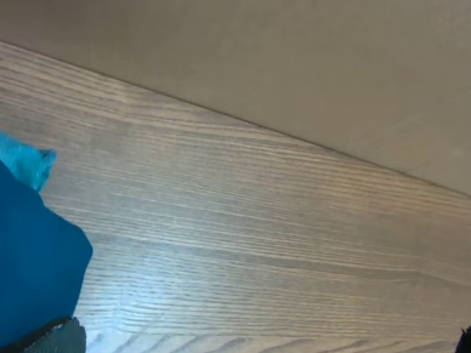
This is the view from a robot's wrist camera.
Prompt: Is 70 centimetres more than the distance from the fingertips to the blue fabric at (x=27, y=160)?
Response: yep

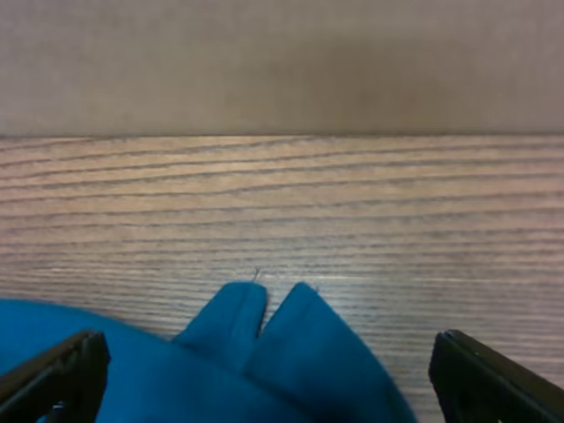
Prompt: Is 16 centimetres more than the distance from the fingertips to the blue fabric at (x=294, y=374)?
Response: yep

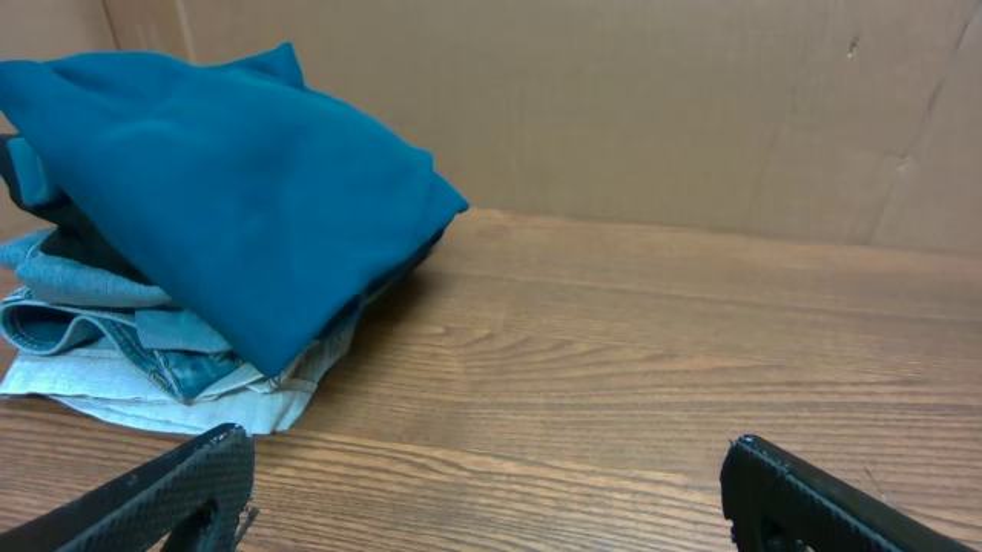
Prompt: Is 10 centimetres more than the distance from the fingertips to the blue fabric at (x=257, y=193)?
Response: nope

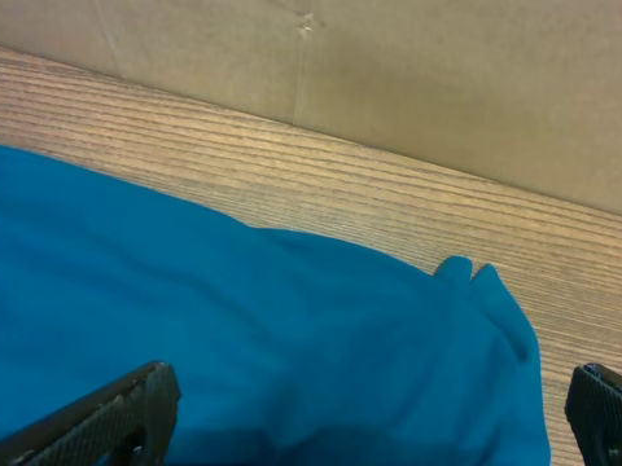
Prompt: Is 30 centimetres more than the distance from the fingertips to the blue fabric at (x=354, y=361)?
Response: yep

